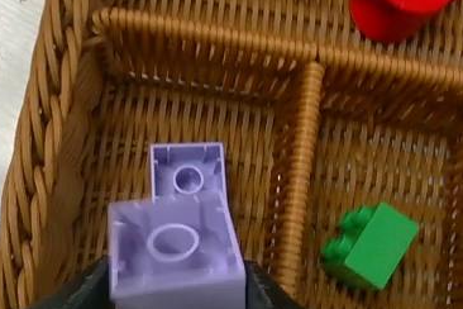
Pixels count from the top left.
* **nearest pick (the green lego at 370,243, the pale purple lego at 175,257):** pale purple lego
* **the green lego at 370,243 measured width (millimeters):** 31
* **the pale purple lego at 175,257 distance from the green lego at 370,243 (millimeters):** 102
